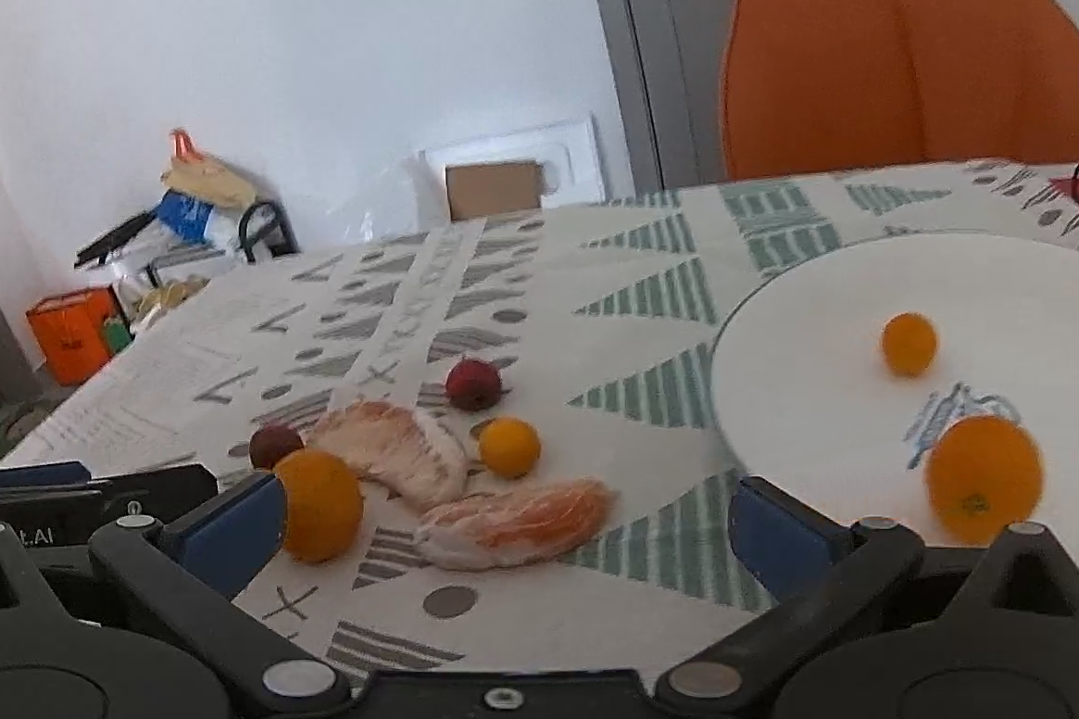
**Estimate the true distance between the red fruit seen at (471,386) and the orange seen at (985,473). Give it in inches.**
8.2 inches.

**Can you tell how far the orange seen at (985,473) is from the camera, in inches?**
6.1 inches.

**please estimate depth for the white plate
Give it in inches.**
8.5 inches.

